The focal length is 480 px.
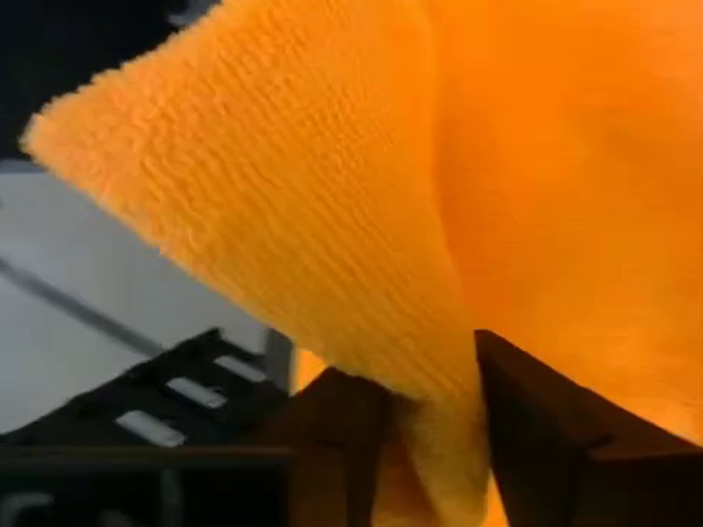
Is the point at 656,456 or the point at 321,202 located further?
the point at 321,202

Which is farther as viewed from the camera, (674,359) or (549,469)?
(674,359)

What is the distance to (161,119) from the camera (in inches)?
2.94

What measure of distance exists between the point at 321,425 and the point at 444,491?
0.138 ft

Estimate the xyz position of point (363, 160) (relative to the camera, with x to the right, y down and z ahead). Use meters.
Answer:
(0.002, -0.018, 0.082)

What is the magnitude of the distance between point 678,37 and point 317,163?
0.081 m

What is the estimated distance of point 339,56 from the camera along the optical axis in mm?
82

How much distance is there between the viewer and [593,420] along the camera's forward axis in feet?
0.204

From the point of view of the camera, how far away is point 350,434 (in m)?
0.063

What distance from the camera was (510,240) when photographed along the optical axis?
4.67 inches

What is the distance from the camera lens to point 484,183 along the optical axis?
116mm

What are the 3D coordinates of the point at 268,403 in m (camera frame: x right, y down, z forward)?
(-0.063, 0.108, 0.372)

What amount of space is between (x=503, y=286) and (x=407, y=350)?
2.03 inches

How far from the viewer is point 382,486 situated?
0.294 ft

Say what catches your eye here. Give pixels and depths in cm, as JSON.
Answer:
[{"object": "orange towel", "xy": [541, 192], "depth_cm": 11.4}]

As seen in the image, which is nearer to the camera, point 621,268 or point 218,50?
point 218,50

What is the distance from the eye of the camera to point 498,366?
85 mm

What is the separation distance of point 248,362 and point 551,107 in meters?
0.349
